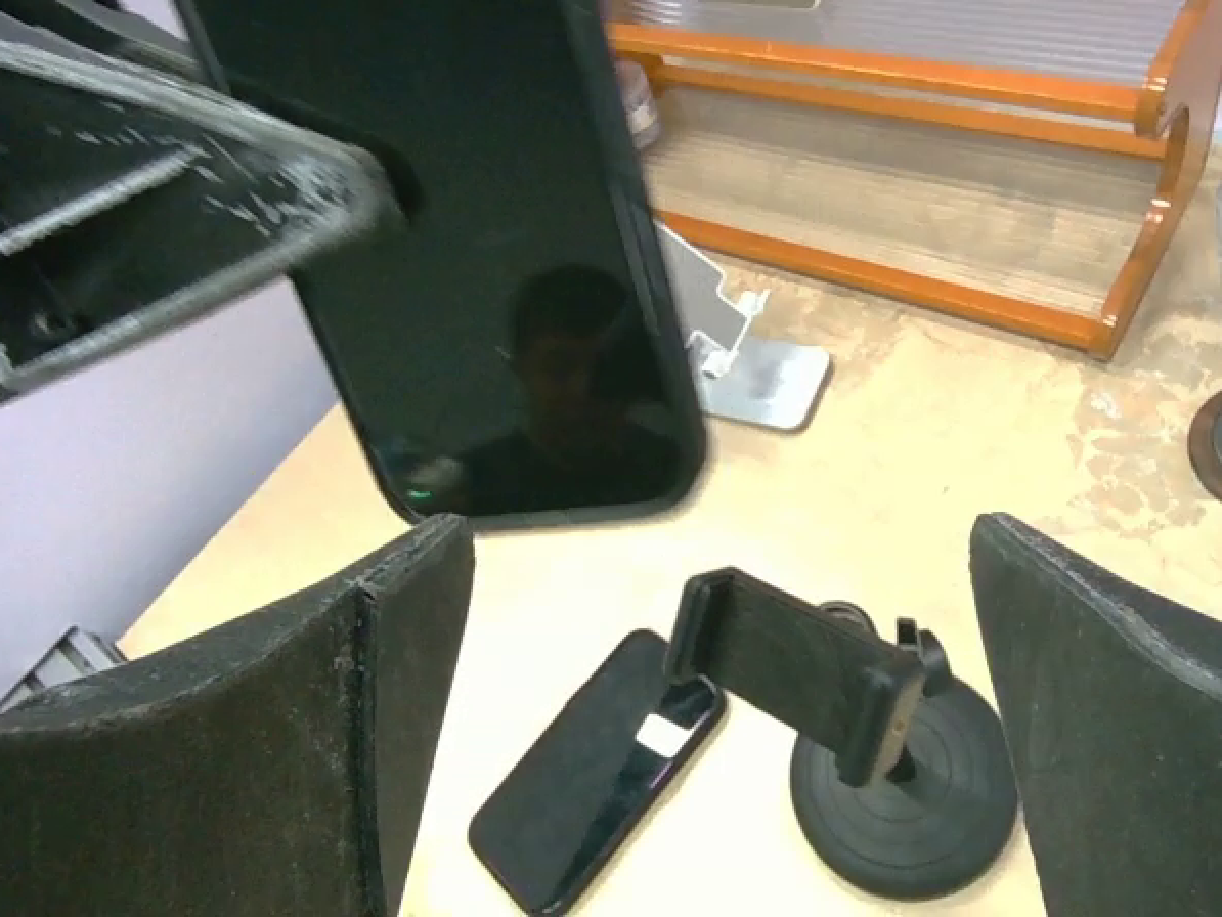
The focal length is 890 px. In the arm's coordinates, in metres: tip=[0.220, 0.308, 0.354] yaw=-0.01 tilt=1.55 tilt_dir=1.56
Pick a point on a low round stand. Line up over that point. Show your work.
Low round stand: at (909, 834)
Going straight down, the gripper lands at: (847, 756)
Gap right in the picture ≈ -0.003 m
Gap up in the picture ≈ 0.027 m (measured in the arm's xy plane; from this camera angle, the point appears below the landing spot)
Picture right, in the arm's axes = (cos(yaw), sin(yaw)) = (cos(-0.01), sin(-0.01)) = (1.000, -0.010)
Picture up, in the arm's axes = (-sin(yaw), cos(yaw)) = (0.010, 1.000)
Move = gap right × picture right + gap up × picture up = -0.003 × (1.000, -0.010) + 0.027 × (0.010, 1.000) = (-0.003, 0.027) m
Goal = tip + move = (0.220, 0.308) + (-0.003, 0.027) = (0.217, 0.335) m
Distance to move = √((-0.003)² + 0.027²) = 0.027 m
Lined up before moving (within 0.02 m)? 0.027 ≥ 0.02, so no
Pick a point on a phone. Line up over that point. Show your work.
Phone: at (627, 733)
Going straight down, the gripper lands at: (847, 756)
Gap right in the picture ≈ -0.149 m
Gap up in the picture ≈ 0.089 m
Picture right, in the arm's axes = (cos(yaw), sin(yaw)) = (cos(-0.01), sin(-0.01)) = (1.000, -0.010)
Picture up, in the arm's axes = (-sin(yaw), cos(yaw)) = (0.010, 1.000)
Move = gap right × picture right + gap up × picture up = -0.149 × (1.000, -0.010) + 0.089 × (0.010, 1.000) = (-0.148, 0.090) m
Goal = tip + move = (0.220, 0.308) + (-0.148, 0.090) = (0.072, 0.398) m
Distance to move = √((-0.148)² + 0.090²) = 0.173 m
Lined up before moving (within 0.02 m)? 0.173 ≥ 0.02, so no
